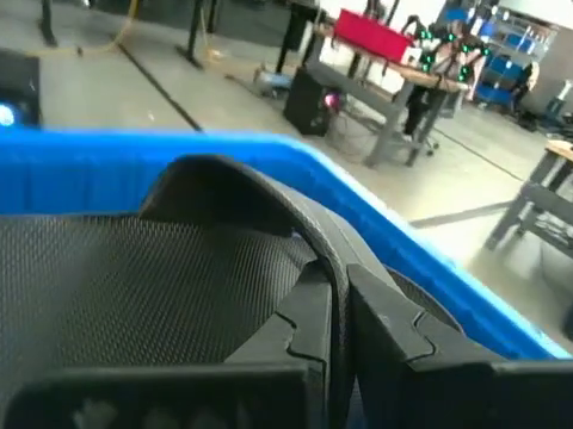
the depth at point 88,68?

335.1 cm.

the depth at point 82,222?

16.7 cm.

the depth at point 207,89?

374.7 cm.

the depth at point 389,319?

7.1 cm.

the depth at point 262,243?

16.1 cm.

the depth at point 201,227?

16.6 cm.

